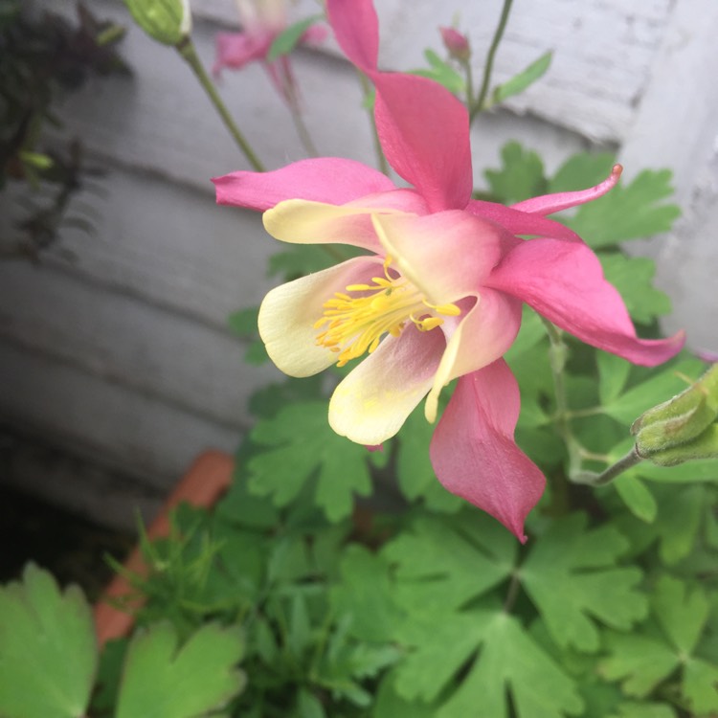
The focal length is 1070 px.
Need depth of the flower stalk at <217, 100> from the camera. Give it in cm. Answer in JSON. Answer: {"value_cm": 24.4}
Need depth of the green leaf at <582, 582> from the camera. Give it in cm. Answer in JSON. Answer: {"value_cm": 27.6}
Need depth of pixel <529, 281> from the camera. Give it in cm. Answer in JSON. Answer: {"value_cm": 17.0}
